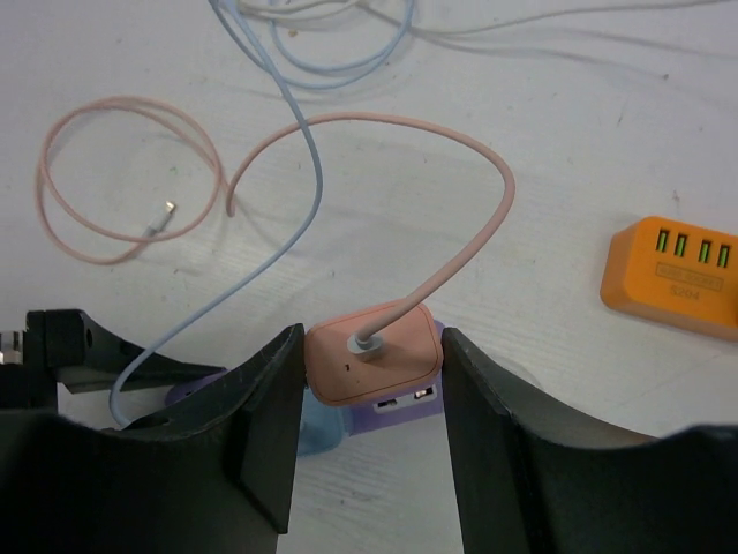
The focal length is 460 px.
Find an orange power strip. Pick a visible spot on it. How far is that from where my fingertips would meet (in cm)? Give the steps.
Where the fingertips would meet: pixel (374, 338), depth ≈ 14.9 cm
Orange power strip: pixel (672, 270), depth ≈ 23.3 cm
Forward = object depth − fingertip depth = 23.3 − 14.9 = 8.4 cm
Right of the fingertips ≈ 15.4 cm
Down from the fingertips ≈ -2.5 cm
Total distance = √(forward² + right² + down²) = √(8.4² + 15.4² + (-2.5)²) = 17.7 cm
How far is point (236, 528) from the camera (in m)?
0.07
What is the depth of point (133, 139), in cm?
30.8
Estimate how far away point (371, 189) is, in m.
0.29
